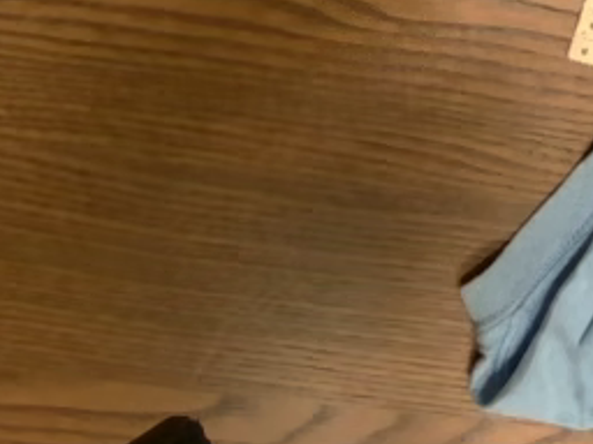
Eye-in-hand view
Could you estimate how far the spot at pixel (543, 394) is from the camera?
279 mm.

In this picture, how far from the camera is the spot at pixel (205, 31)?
259 mm.

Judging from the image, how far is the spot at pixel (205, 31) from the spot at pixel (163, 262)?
86 mm.

